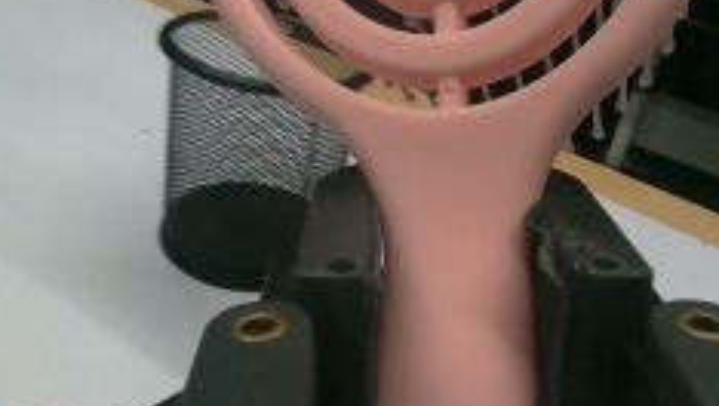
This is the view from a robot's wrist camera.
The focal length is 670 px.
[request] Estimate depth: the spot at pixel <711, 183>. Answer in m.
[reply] 1.961 m
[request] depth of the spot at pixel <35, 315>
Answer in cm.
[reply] 26.1 cm
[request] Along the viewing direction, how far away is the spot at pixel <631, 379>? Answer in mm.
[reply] 74 mm
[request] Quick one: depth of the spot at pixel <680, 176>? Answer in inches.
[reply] 78.2 in
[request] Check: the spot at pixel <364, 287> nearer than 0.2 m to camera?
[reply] yes
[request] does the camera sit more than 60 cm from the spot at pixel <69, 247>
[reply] no
